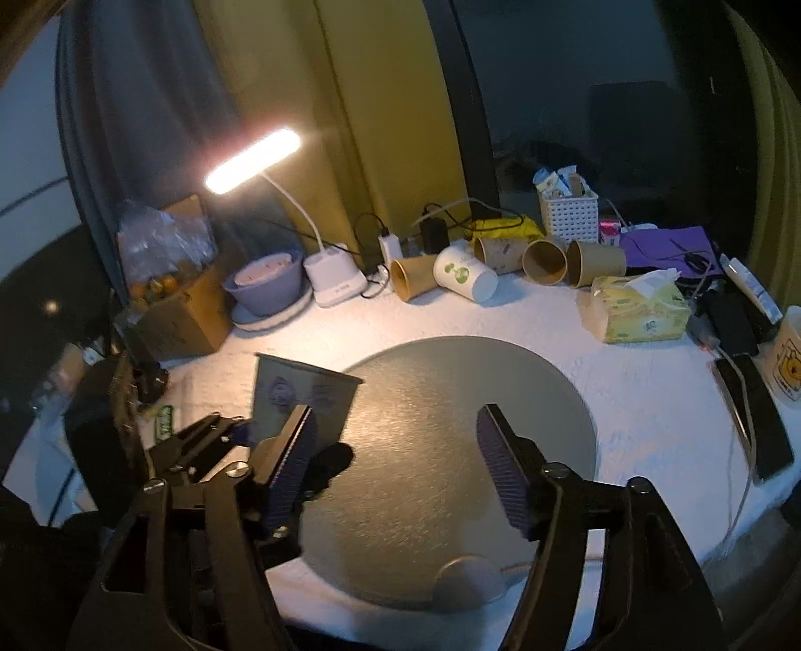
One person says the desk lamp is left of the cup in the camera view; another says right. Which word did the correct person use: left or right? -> Left.
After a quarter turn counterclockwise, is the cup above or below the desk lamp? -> Above.
